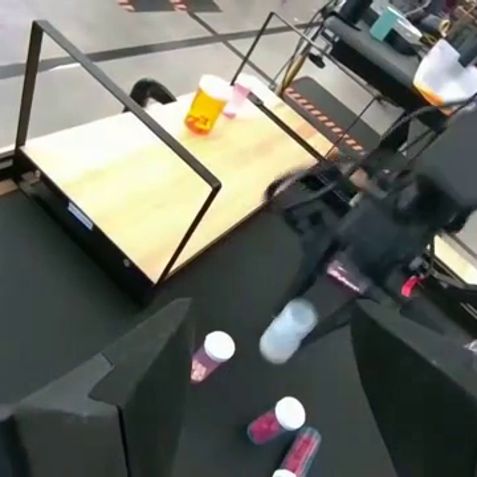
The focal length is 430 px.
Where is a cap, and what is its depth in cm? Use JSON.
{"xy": [289, 410], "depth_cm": 36.4}
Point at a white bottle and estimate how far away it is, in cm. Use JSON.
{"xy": [292, 325], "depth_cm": 37.1}
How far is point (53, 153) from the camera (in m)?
0.443
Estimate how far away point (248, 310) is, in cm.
49.2
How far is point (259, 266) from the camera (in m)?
0.546
